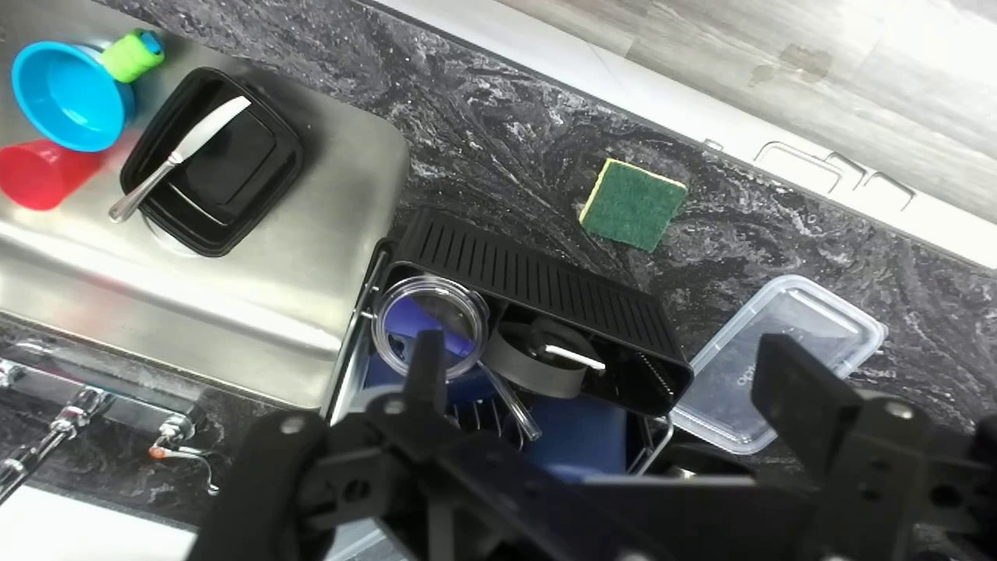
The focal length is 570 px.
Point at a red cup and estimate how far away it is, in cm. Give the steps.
Position in the image: (45, 173)
Opposite edges: (40, 210), (54, 143)
Span in the image = sqrt((54 - 40)^2 + (210 - 143)^2) = 68 px
Real span: about 8.1 cm
Depth = focal length * real span / span in the image = 570 * 8.1 / 68 = 67.9 cm
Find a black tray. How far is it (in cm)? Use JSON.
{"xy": [245, 151], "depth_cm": 70.0}
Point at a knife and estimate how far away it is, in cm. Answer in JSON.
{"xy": [184, 149], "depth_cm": 69.0}
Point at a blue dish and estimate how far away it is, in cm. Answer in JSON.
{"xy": [72, 96], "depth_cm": 66.3}
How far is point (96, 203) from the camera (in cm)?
74.0
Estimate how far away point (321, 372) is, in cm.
78.5
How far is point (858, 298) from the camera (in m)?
0.61
